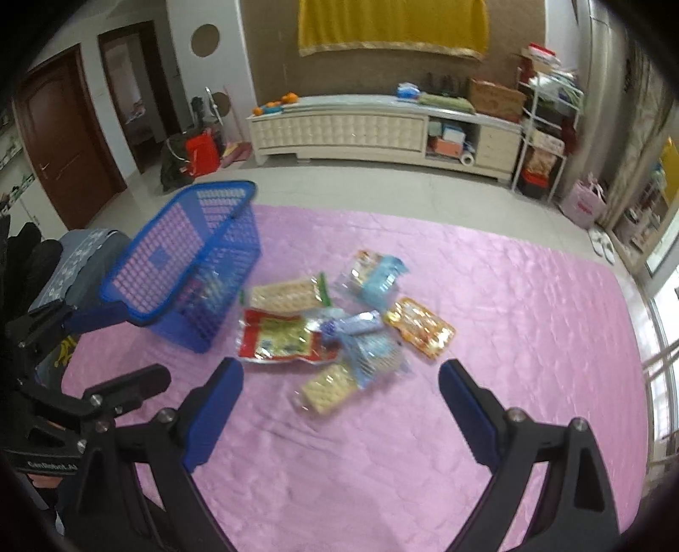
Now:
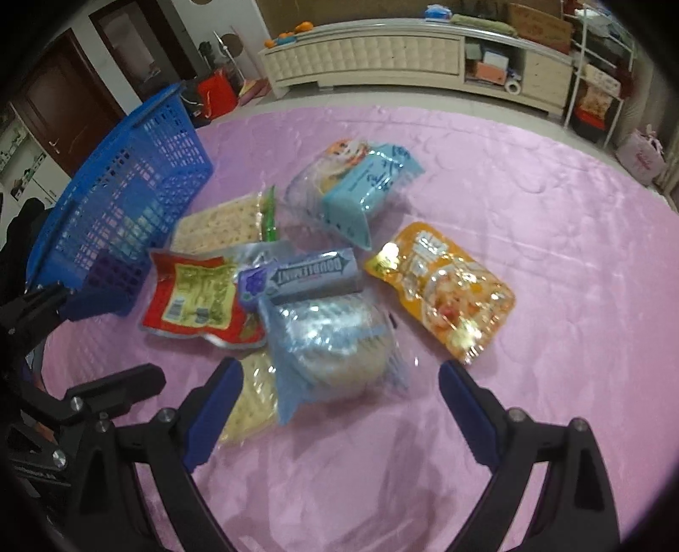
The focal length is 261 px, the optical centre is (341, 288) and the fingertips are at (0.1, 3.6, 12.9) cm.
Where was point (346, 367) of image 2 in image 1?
[386, 363]
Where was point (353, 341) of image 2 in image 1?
[387, 352]
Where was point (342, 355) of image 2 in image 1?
[383, 358]
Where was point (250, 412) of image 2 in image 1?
[336, 392]
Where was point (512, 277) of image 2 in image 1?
[453, 321]
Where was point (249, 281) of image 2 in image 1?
[326, 328]
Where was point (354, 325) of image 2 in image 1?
[386, 345]
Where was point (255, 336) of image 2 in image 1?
[331, 356]
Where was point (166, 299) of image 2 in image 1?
[255, 339]
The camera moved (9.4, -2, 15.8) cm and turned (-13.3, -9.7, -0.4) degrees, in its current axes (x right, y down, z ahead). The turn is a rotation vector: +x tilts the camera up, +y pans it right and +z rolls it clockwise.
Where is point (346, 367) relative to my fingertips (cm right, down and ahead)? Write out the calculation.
Match in image 1: (386, 363)
Lens distortion: small
Without the rotation = (386, 363) rotated by (13.3, 9.7, 0.4) degrees = (430, 303)
Shift in x = 430 - 346 = 84 px
Pixels from centre = 430 - 341 = 89 px
Depth = (focal length * move right - pixels from centre * move ahead) / shift = (261 * 9.4 - 89 * 15.8) / 84 = (2453.4 - 1406.2) / 84 = 1047.2 / 84 = 12.5 cm
Right of the camera ≈ 0.2 cm
Down from the camera ≈ 3.9 cm
Offset = (right, down, depth) - fingertips = (0.2, 3.9, 12.5) - (0.1, 3.6, 12.9) = (0.1, 0.3, -0.4) cm
If I closed now, would that point be between the fingertips? yes
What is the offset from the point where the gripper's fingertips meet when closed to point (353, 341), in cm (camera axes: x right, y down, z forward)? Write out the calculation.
Match in image 1: (387, 352)
Lens distortion: small
Without the rotation = (387, 352) rotated by (13.3, 9.7, 0.4) degrees = (432, 292)
Shift in x = 432 - 353 = 79 px
Pixels from centre = 432 - 341 = 91 px
Depth = (focal length * move right - pixels from centre * move ahead) / shift = (261 * 9.4 - 91 * 15.8) / 79 = (2453.4 - 1437.8) / 79 = 1015.6 / 79 = 12.9 cm
Right of the camera = (x - centre x) * depth / focal length = (353 - 341) * 12.9 / 261 = 0.6 cm
Down from the camera = (y - centre y) * depth / focal length = (341 - 288) * 12.9 / 261 = 2.6 cm
Offset = (right, down, depth) - fingertips = (0.6, 2.6, 12.9) - (0.1, 3.6, 12.9) = (0.5, -1.0, 0.0) cm
If I closed now, would that point be between the fingertips? yes
